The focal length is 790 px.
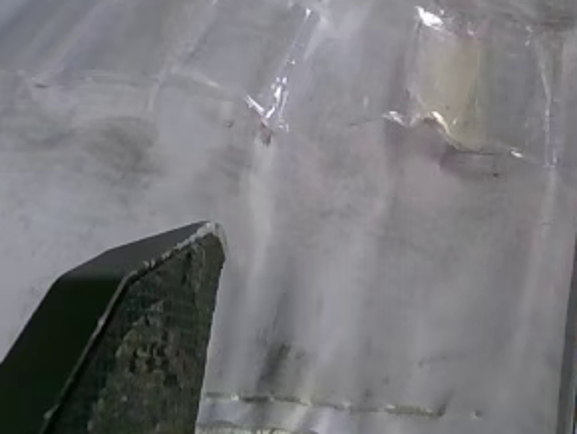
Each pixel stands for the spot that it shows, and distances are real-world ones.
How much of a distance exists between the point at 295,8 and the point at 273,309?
0.06m

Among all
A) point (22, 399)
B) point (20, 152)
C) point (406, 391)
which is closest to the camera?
point (22, 399)

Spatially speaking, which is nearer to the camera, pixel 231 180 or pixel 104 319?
pixel 104 319

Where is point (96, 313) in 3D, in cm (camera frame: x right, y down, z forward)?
(-1.6, 0.8, 7.3)

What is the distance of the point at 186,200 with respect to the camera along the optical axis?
0.12 meters

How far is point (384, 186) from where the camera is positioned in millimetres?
112

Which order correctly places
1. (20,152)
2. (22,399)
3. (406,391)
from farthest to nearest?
(20,152), (406,391), (22,399)

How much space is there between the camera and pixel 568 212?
4.09 inches

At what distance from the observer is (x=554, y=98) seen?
0.12 m

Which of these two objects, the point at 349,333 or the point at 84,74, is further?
the point at 84,74

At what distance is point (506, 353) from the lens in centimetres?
9.4

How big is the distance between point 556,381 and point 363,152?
44mm

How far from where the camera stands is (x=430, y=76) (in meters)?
0.12

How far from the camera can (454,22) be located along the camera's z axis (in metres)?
0.13

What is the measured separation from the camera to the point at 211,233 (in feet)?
0.32

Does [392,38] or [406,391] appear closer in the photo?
[406,391]

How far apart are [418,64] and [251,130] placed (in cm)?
2.9

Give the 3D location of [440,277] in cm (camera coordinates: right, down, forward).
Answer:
(2.0, 0.8, 10.2)

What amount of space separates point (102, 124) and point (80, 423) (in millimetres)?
68

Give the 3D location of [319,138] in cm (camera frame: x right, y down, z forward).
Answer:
(0.5, -1.2, 11.9)

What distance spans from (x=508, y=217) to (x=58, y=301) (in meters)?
0.06

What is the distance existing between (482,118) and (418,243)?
2.4 cm

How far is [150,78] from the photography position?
13.0 centimetres
